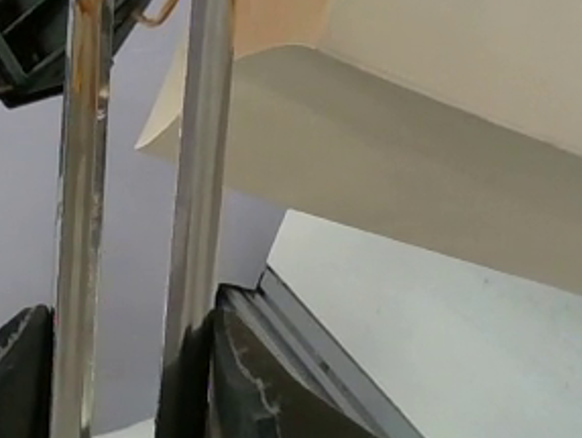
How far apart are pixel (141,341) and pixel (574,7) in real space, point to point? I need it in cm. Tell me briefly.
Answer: The distance from pixel (141,341) to pixel (574,7) is 74.1 cm.
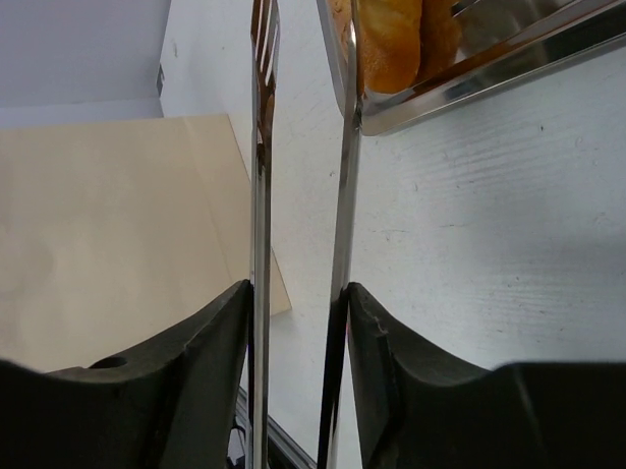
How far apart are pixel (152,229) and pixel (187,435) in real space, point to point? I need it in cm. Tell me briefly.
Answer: The distance from pixel (152,229) to pixel (187,435) is 38.3 cm.
